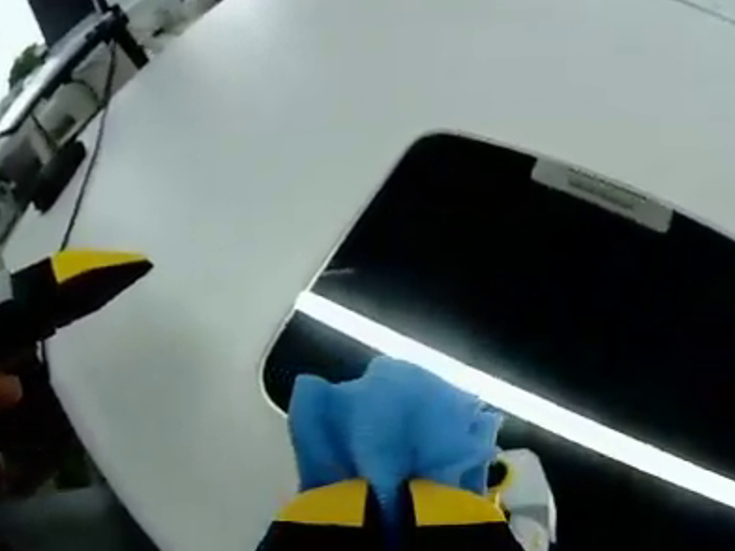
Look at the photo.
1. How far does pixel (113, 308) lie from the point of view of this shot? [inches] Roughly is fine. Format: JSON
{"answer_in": 9}
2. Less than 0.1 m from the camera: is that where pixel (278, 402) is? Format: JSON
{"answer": false}
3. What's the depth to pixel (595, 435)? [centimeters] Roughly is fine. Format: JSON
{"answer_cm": 11}
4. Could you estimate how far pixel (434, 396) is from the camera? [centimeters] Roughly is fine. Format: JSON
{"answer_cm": 12}
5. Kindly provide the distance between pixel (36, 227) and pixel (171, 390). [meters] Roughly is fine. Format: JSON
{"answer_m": 0.37}
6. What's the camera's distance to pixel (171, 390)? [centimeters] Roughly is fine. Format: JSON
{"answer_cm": 18}
